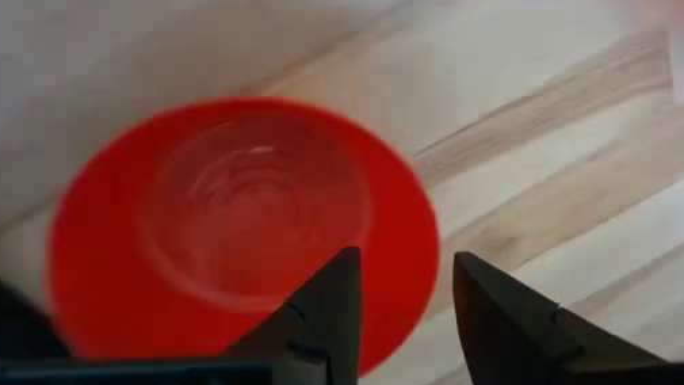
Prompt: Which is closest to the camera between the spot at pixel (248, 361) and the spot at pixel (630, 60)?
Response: the spot at pixel (248, 361)

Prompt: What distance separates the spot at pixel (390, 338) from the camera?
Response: about 6.2 inches

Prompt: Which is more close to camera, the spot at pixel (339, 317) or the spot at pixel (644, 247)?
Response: the spot at pixel (339, 317)

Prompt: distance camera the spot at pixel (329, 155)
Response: about 6.6 inches

